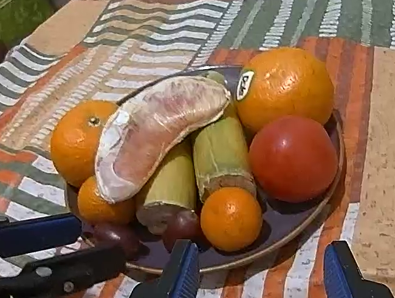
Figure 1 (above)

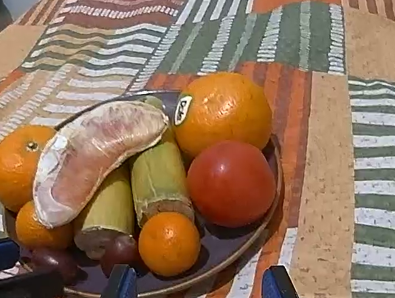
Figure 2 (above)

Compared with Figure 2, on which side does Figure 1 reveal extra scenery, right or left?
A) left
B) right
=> A) left
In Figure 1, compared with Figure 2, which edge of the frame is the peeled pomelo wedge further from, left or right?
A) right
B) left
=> B) left
